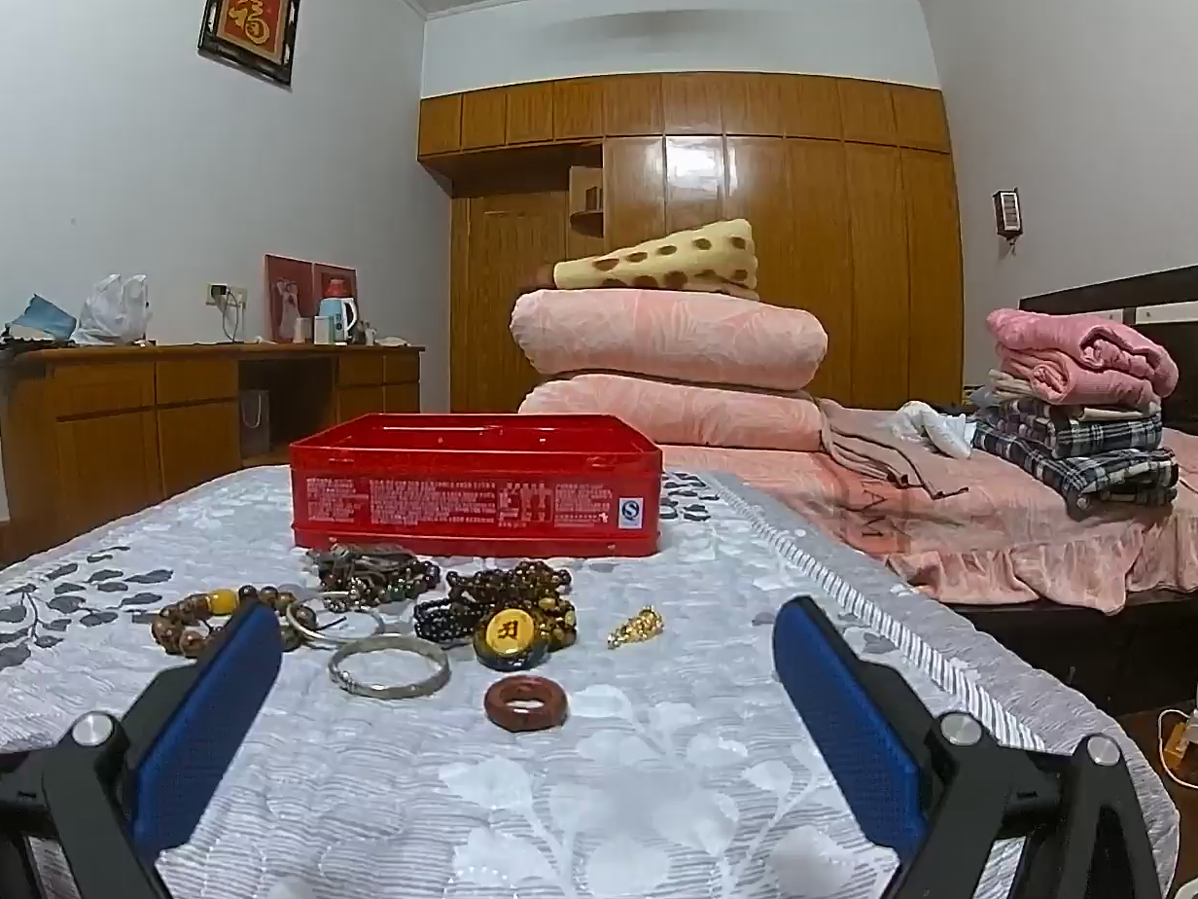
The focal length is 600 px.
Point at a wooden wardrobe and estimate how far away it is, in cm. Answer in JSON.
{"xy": [836, 169], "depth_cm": 299.5}
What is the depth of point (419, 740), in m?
0.18
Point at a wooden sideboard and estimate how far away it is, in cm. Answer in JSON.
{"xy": [107, 433], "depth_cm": 141.5}
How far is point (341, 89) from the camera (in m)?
2.93
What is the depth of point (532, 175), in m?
4.06
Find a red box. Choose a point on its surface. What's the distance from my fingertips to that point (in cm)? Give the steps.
Where the fingertips would meet: pixel (533, 602), depth ~ 12.9 cm
Red box: pixel (517, 485), depth ~ 36.6 cm
Ahead = object depth - fingertip depth = 36.6 - 12.9 = 23.7 cm
Right of the fingertips ~ -0.7 cm
Down from the fingertips ~ -0.7 cm
Distance = sqrt(ahead**2 + right**2 + down**2) = sqrt(23.7**2 + (-0.7)**2 + (-0.7)**2) = 23.7 cm
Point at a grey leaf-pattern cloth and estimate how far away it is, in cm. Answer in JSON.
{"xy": [415, 881], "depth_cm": 11.4}
